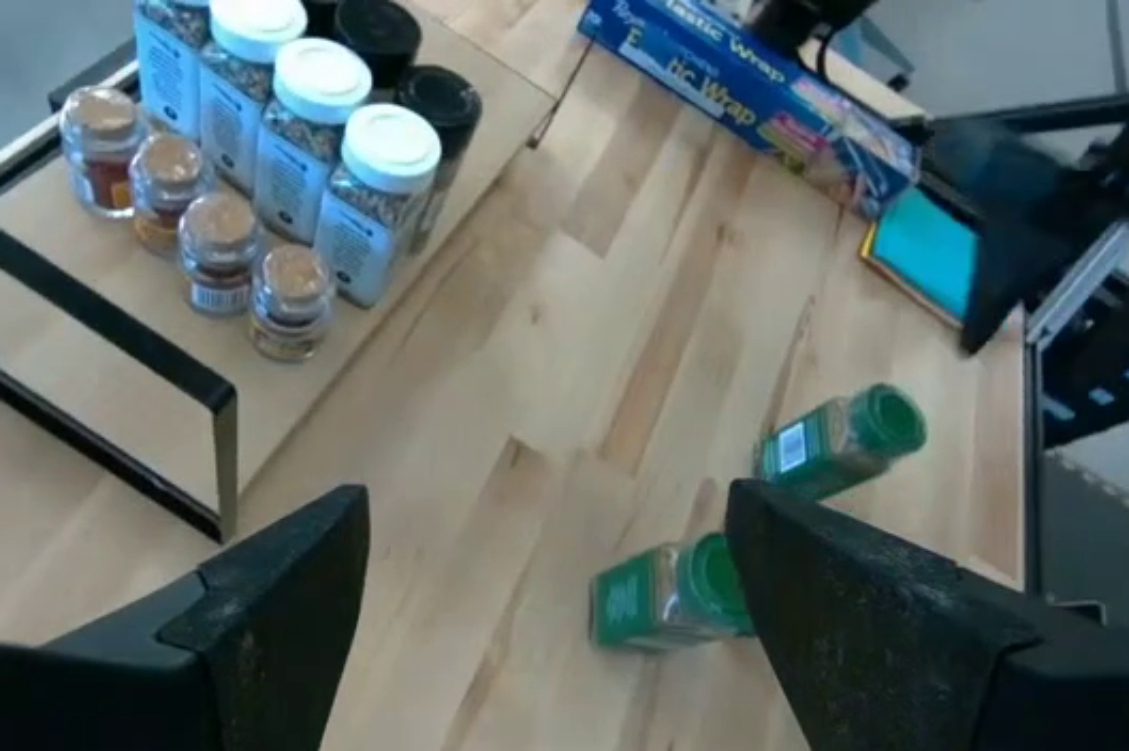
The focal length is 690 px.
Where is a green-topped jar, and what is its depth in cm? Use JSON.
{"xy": [666, 598], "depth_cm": 33.3}
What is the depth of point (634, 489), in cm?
45.8
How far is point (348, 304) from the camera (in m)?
0.397
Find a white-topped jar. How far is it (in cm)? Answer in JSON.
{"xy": [391, 148], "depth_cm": 31.6}
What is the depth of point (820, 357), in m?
0.574
